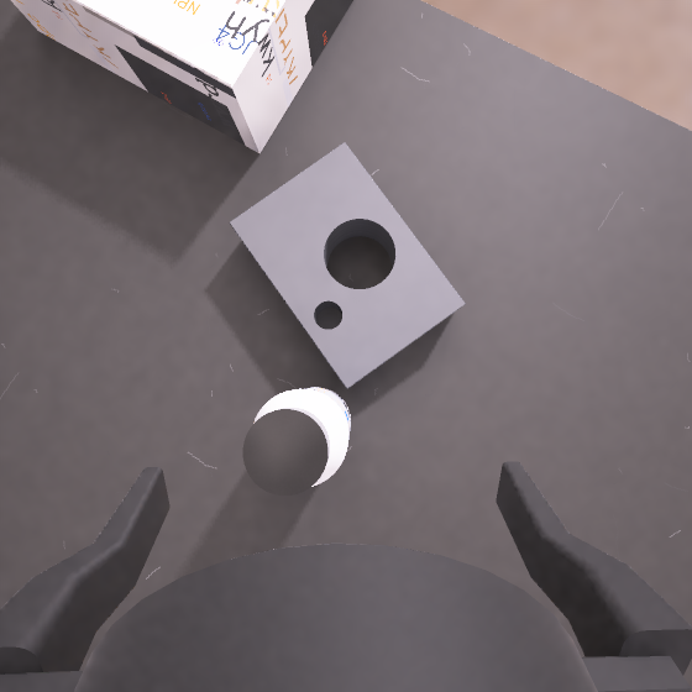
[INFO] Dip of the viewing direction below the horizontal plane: 85 degrees
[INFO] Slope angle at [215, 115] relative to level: 90 degrees
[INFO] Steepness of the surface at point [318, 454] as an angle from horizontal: 0 degrees
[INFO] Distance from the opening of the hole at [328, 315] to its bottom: 2 centimeters
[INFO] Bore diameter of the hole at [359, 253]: 4 centimeters
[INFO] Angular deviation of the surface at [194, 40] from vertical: 90 degrees
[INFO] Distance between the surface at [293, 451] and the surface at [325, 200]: 16 centimeters
